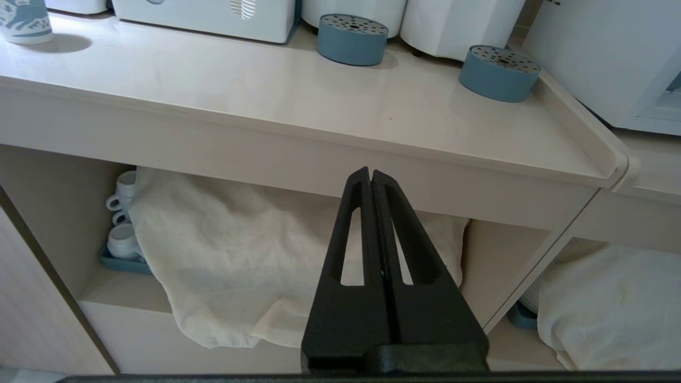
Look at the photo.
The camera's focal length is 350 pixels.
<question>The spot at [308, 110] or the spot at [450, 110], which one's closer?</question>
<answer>the spot at [308, 110]</answer>
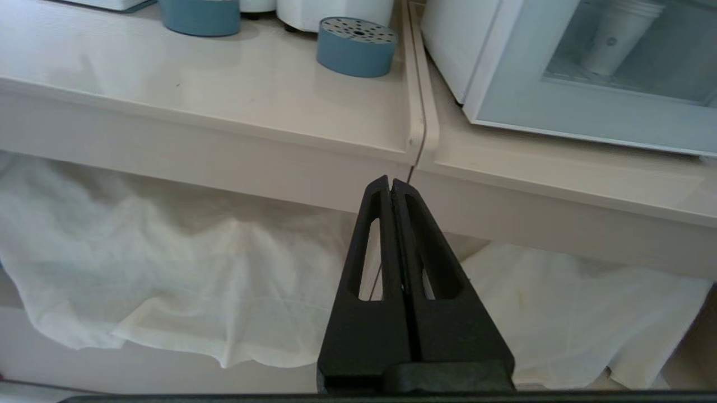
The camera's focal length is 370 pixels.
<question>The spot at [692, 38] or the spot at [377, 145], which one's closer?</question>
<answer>the spot at [377, 145]</answer>
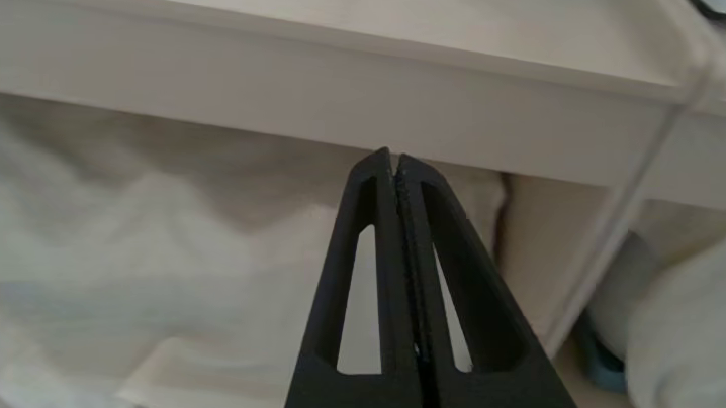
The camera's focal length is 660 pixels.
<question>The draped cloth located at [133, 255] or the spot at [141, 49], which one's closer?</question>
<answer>the spot at [141, 49]</answer>
